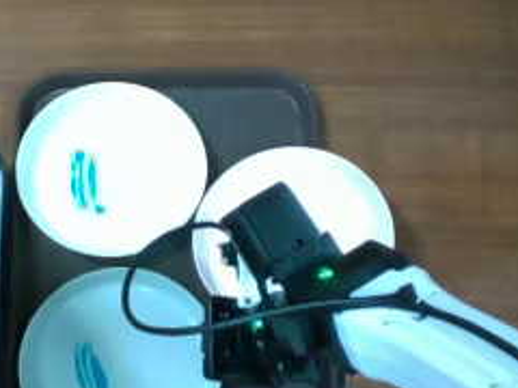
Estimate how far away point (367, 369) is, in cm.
62.5
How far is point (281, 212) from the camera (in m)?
0.70
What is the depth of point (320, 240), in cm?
70.4
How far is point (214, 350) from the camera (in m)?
0.79
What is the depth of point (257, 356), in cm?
78.6
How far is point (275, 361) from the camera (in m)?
0.78
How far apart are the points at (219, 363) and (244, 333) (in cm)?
3.3
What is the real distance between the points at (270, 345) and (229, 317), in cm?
5.3
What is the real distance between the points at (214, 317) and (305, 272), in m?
0.12
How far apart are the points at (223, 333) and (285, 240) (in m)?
0.12
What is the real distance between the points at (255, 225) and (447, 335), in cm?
19.9
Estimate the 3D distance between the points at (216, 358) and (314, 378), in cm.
8.9
